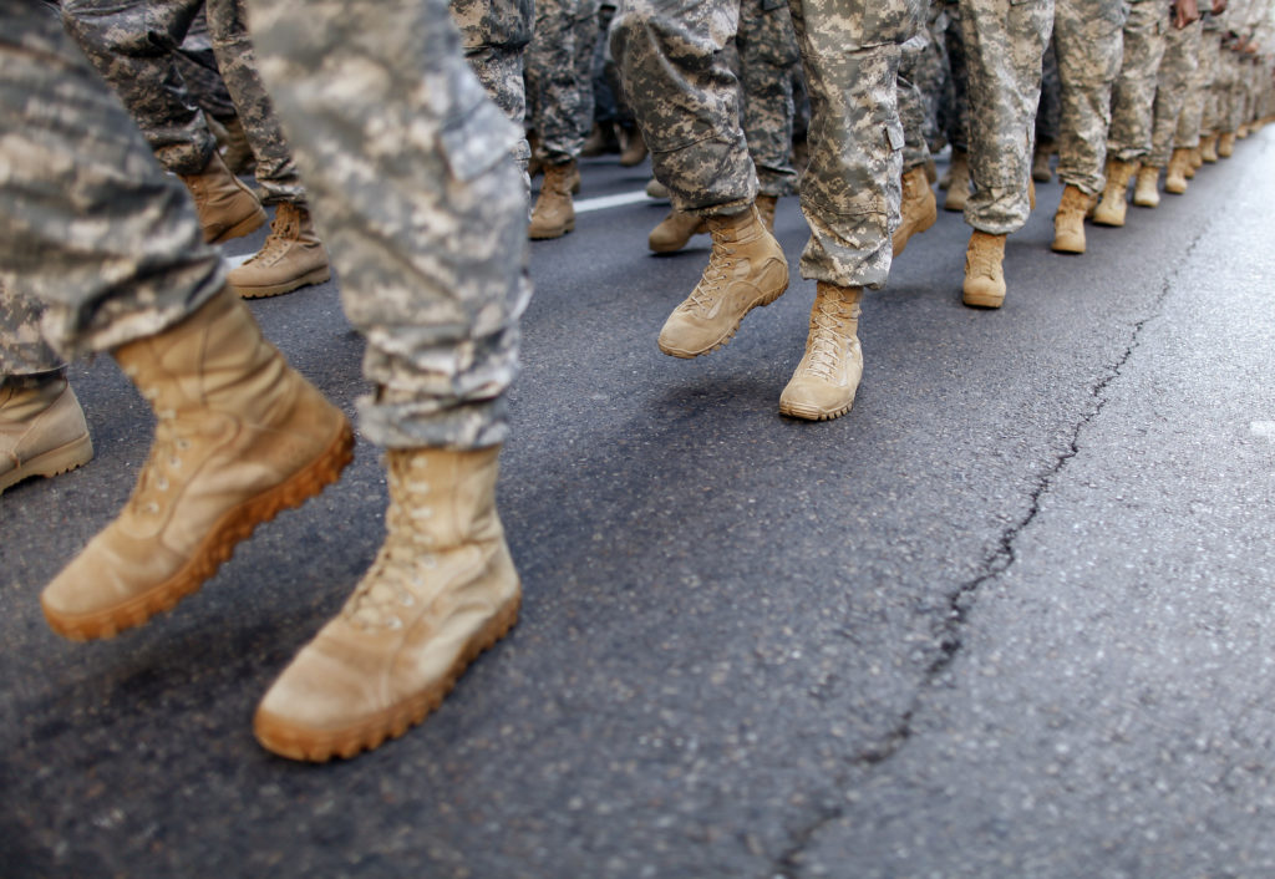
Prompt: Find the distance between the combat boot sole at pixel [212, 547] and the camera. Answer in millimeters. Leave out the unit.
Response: 845

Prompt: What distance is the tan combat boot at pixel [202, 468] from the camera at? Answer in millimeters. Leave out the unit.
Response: 836

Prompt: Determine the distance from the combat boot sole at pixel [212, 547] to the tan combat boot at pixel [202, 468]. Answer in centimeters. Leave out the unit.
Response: 6.2

